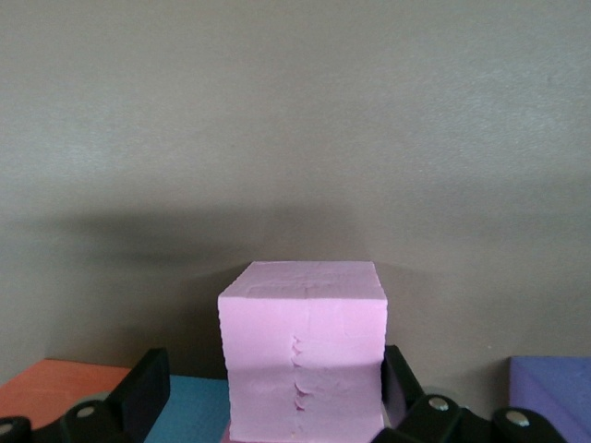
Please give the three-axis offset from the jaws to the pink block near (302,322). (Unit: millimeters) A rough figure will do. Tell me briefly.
12 mm right, 24 mm up and 22 mm back.
